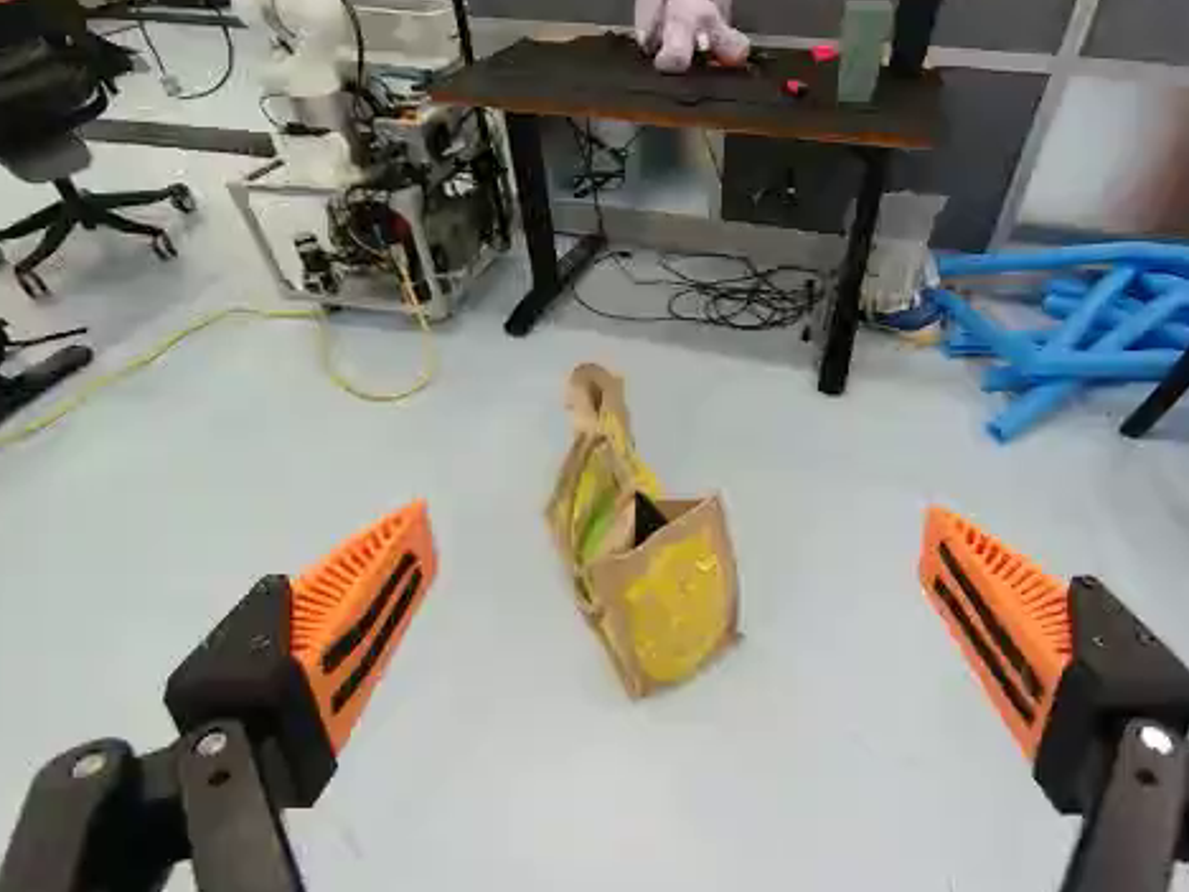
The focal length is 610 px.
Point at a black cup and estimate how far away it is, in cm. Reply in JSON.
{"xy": [915, 31], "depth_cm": 130.6}
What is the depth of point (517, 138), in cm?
151.1
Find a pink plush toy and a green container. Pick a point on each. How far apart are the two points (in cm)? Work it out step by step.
Pink plush toy: at (682, 11), depth ≈ 139.2 cm
Green container: at (865, 47), depth ≈ 117.0 cm
Gap in the image plane ≈ 40.9 cm
Depth gap = 139.2 - 117.0 = 22.2 cm
Straight-line distance = √(gap in the image plane² + depth gap²) = √(40.9² + 22.2²) = 46.5 cm
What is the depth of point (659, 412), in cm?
148.2
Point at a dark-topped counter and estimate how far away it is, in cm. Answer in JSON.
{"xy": [532, 77], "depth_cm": 138.6}
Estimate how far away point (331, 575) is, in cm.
14.4
